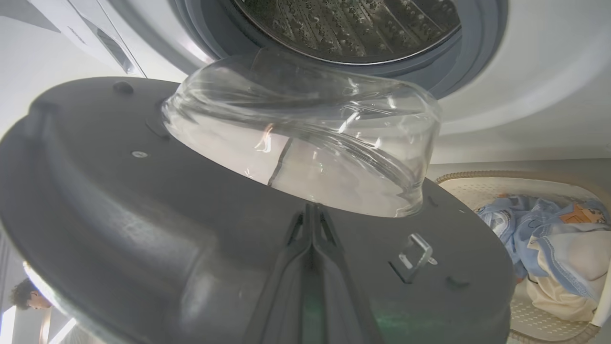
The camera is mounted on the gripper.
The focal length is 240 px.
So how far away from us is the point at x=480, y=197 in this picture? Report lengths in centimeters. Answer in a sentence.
The depth of the point at x=480, y=197 is 43 centimeters.
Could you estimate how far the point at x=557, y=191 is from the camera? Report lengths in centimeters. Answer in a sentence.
Measured from the camera, the point at x=557, y=191 is 33 centimeters away.
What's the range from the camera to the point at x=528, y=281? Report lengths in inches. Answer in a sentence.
The point at x=528, y=281 has a depth from the camera of 15 inches.
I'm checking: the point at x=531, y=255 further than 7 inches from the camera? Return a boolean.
true
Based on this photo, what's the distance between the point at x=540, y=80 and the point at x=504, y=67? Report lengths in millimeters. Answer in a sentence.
The distance from the point at x=540, y=80 to the point at x=504, y=67 is 38 millimeters.
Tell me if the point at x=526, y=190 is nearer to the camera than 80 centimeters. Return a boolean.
true
